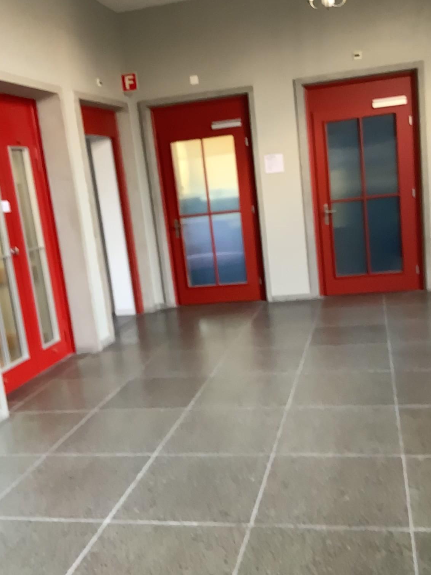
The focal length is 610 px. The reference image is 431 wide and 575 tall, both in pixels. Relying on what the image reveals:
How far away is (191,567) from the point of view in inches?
97.0

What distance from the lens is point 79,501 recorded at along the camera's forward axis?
122 inches

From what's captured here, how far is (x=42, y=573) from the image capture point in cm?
255

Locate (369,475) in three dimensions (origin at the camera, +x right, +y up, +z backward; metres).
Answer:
(0.76, -0.94, -3.02)

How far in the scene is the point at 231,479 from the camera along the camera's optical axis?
3145 mm

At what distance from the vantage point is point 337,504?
2.80 meters

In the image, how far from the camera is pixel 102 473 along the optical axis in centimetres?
337

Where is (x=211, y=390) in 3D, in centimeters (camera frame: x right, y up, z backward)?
(-3, -74, -444)

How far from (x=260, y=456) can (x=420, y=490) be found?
2.89ft

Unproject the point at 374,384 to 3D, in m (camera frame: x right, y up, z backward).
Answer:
(1.11, -0.67, -4.23)

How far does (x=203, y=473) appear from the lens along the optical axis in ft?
10.6

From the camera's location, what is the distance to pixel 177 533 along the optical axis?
2.72 m

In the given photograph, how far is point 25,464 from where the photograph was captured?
359 cm
